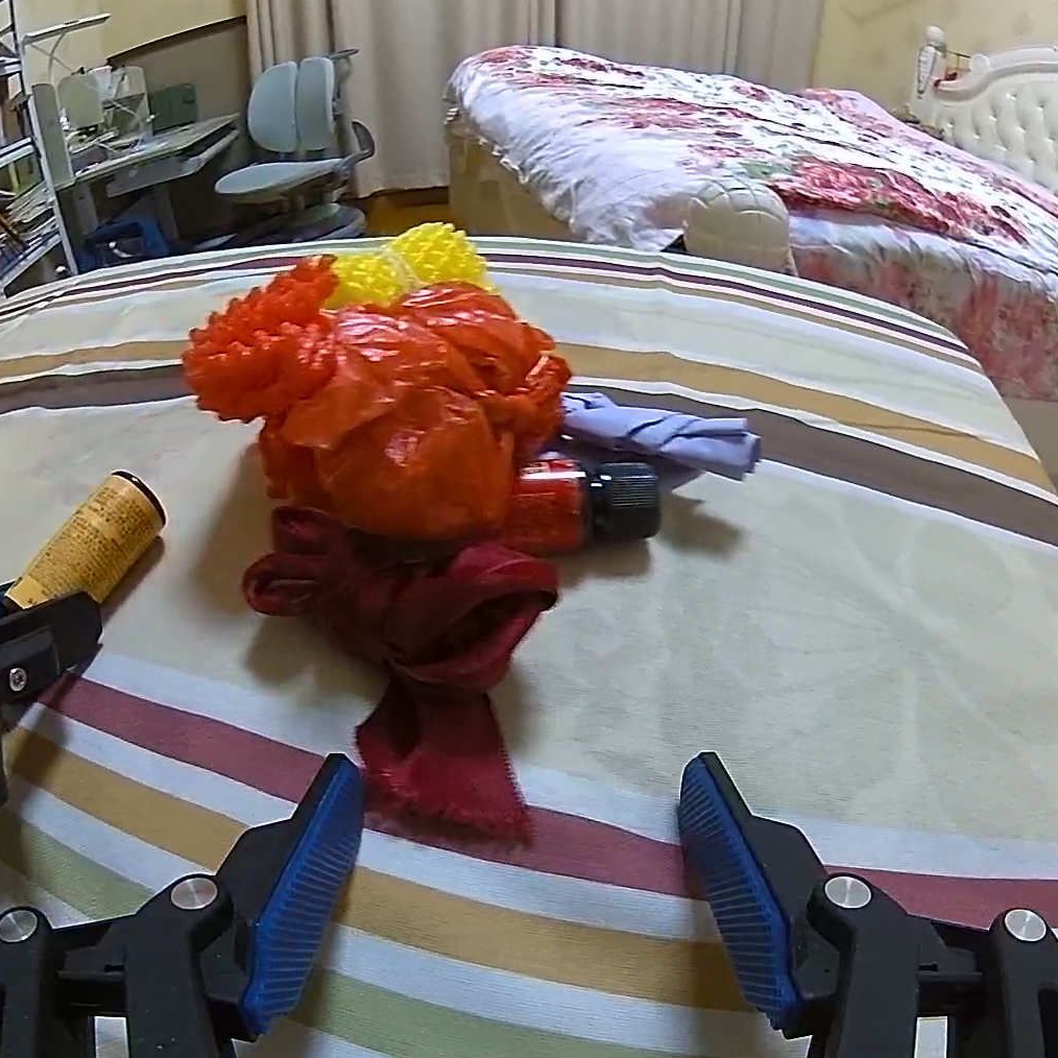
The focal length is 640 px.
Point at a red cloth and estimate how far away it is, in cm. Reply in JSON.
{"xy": [443, 618], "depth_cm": 12.0}
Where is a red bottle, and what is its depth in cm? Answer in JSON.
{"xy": [564, 505], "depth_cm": 14.8}
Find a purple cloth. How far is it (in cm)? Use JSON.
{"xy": [687, 443], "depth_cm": 16.0}
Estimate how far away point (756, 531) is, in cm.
16.9
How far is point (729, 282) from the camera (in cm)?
29.2
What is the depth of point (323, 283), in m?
0.145
